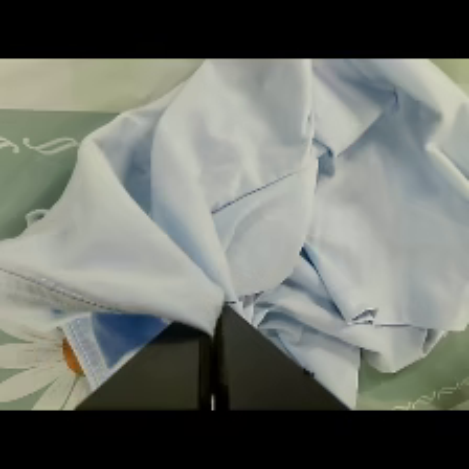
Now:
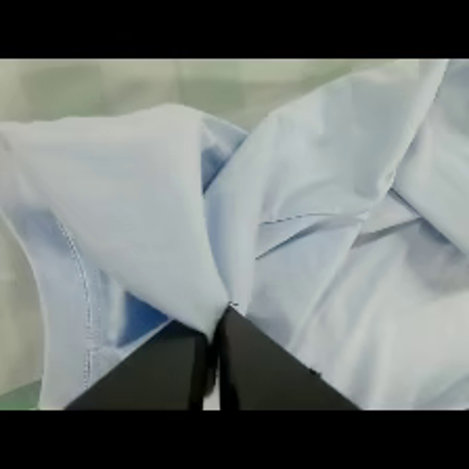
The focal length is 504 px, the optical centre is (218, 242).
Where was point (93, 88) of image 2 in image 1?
out of view
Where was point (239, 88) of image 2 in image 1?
out of view
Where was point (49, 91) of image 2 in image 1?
out of view
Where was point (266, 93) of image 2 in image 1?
out of view
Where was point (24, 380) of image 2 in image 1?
out of view
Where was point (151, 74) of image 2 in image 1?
out of view
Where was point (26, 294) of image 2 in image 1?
out of view
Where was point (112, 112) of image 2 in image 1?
out of view
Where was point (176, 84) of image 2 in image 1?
out of view
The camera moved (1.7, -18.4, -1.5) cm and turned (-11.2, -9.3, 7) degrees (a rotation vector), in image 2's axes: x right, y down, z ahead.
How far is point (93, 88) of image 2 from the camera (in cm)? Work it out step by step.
In image 1: out of view, so can't triangulate
Estimated depth: about 25.8 cm
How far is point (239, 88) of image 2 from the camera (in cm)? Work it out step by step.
In image 1: out of view, so can't triangulate
Estimated depth: about 29.0 cm
